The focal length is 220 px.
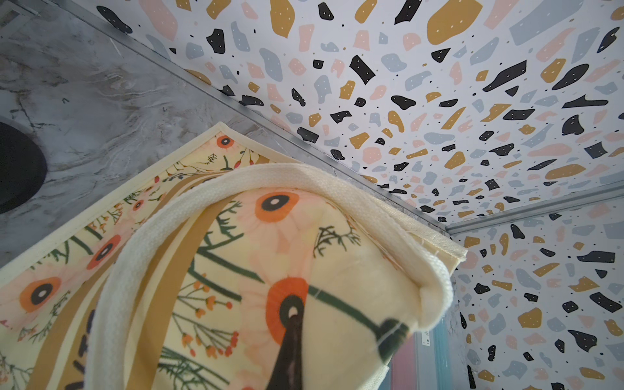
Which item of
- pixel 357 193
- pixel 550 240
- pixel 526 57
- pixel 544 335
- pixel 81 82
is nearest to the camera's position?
pixel 357 193

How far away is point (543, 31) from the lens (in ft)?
1.029

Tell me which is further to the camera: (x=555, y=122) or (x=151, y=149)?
(x=555, y=122)

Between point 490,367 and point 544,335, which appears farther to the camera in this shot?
point 490,367

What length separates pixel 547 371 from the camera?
0.561 meters

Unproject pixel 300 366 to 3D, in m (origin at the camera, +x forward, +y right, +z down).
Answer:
(0.077, -0.003, 0.054)

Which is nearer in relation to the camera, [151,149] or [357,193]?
[357,193]

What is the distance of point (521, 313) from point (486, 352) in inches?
5.98

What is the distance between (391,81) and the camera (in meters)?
0.405

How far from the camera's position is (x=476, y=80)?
15.05 inches

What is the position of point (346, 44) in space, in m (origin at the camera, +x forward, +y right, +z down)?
(0.361, 0.064, -0.246)

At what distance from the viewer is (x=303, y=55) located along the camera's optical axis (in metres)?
0.386

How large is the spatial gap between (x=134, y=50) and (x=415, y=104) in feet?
1.726

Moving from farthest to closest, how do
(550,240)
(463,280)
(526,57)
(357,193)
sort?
(463,280) → (550,240) → (526,57) → (357,193)

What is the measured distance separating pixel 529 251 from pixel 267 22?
2.921ft

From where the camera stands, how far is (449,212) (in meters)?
0.756

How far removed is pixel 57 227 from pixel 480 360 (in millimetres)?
1022

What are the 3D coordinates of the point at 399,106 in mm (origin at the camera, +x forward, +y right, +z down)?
(445, 187, -185)

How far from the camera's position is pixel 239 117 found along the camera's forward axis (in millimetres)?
452

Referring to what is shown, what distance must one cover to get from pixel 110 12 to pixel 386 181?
0.680 metres

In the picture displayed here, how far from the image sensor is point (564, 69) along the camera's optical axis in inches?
13.81

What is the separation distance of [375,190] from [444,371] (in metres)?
0.478

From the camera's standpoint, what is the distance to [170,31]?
0.380 meters
